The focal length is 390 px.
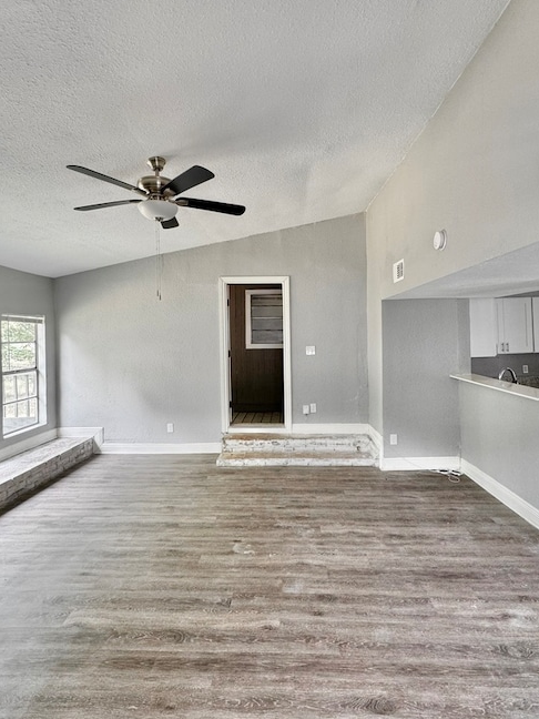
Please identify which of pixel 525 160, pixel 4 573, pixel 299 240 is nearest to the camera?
pixel 525 160

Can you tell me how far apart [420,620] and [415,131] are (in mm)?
3229

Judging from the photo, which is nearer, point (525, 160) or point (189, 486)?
point (525, 160)

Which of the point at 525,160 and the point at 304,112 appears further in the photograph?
the point at 304,112

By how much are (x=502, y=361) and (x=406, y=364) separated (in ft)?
5.12

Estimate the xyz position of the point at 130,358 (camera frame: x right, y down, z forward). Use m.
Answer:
(-1.92, -0.03, 5.43)

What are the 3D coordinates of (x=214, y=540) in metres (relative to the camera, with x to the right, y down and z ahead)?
(-0.42, 1.40, 3.12)

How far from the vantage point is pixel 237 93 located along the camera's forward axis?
2.03 metres

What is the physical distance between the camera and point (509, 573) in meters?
2.59

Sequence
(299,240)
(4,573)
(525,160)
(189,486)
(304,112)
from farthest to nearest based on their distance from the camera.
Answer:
1. (299,240)
2. (189,486)
3. (4,573)
4. (304,112)
5. (525,160)

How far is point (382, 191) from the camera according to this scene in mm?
4109

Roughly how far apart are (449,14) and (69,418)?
5782mm

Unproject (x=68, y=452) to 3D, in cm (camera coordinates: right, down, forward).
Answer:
(-246, 111, 490)

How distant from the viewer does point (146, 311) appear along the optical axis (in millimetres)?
5356

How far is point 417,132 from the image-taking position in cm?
283

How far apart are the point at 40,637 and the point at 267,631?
3.99ft

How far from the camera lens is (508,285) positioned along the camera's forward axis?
3195 millimetres

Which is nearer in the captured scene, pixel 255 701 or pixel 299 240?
pixel 255 701

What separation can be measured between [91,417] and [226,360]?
205cm

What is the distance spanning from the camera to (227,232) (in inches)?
189

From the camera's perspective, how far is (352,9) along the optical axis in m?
1.56

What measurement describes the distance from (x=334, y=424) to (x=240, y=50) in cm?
431

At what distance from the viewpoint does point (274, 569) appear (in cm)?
272
